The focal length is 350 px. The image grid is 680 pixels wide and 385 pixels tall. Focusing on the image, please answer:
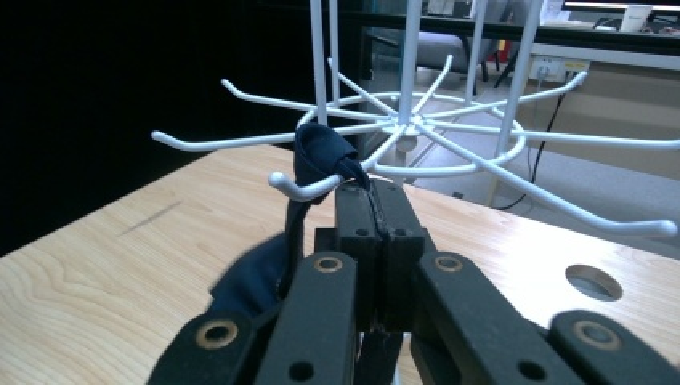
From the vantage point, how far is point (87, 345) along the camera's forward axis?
285 mm

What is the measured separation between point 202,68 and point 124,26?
29.3cm

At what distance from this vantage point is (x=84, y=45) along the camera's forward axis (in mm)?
919

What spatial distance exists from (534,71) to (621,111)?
1.017ft

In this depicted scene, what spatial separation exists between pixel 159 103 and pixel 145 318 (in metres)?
1.030

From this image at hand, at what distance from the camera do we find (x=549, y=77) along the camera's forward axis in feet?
4.019

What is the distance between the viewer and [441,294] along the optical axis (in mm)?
62

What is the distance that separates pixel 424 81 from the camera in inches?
135.45

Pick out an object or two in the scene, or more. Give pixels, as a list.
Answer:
- dark blue cloth [319,159]

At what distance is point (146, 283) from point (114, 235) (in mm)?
102

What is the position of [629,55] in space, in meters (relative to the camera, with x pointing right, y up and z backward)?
(0.909, 0.429, -1.085)

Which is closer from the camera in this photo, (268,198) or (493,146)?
(268,198)

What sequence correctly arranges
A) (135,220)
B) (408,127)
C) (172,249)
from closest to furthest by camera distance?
(408,127)
(172,249)
(135,220)

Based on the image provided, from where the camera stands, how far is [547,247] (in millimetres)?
396

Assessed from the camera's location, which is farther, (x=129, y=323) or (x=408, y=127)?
(x=129, y=323)

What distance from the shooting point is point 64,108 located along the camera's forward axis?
922mm

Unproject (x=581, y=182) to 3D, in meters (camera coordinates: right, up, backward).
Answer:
(1.251, 0.052, -1.788)

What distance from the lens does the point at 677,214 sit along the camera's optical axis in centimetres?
154.9
